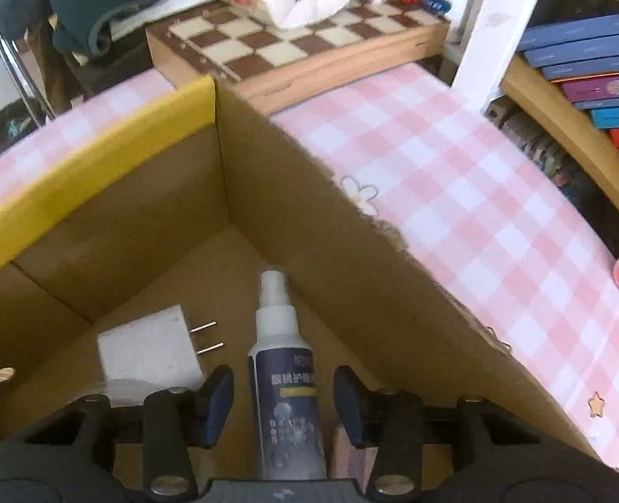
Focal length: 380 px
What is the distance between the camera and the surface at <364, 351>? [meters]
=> 0.194 meters.
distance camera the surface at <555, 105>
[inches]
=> 12.3 inches.
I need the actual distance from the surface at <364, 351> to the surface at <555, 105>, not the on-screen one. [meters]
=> 0.325 meters.
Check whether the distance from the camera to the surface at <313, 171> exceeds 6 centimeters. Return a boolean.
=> True
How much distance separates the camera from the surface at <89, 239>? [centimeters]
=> 15.6 centimeters.
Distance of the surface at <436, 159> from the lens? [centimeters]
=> 29.9 centimeters.
